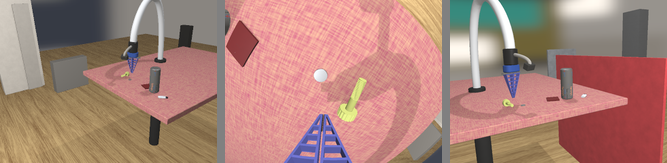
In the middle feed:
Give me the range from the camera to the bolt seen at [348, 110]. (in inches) 6.1 in
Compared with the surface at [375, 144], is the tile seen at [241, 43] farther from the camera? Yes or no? no
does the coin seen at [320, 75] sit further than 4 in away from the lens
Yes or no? yes
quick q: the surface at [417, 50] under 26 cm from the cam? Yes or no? yes
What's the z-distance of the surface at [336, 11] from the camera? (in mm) 123 mm
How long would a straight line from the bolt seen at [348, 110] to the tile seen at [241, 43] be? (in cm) 19.0 cm
